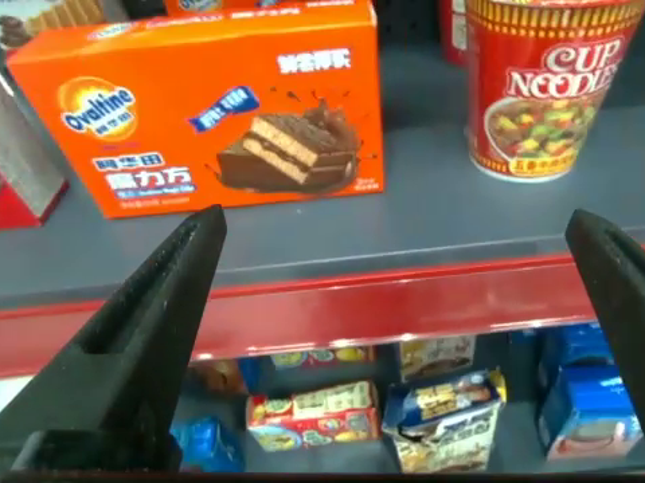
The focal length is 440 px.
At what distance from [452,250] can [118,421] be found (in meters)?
0.186

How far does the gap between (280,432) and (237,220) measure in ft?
1.310

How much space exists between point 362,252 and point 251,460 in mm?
484

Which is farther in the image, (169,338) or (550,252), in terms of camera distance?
(550,252)

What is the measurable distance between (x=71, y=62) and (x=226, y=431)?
49.3 centimetres

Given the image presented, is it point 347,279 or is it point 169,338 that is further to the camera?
point 347,279

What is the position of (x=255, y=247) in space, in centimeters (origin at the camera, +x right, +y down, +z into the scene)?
(-3.6, 0.3, 24.8)

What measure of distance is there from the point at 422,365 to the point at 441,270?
390mm

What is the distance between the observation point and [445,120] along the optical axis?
321 mm

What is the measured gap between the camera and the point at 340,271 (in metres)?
0.235

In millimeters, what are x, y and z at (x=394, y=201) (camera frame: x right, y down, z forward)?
(44, -24, 260)

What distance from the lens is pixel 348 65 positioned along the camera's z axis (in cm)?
21.7

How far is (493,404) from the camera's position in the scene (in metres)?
0.452

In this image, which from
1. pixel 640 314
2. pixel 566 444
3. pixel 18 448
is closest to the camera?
pixel 18 448

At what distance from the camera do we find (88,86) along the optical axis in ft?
0.754

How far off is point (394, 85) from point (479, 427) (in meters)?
0.376

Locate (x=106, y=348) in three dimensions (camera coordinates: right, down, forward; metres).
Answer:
(-0.040, 0.020, 0.086)

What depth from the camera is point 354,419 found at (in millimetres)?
557

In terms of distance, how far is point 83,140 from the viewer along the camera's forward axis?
251 mm

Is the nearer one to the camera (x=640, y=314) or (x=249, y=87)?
(x=640, y=314)

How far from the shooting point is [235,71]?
22.1cm

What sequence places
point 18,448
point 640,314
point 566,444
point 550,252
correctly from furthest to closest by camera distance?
point 566,444
point 550,252
point 640,314
point 18,448

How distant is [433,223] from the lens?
242 millimetres
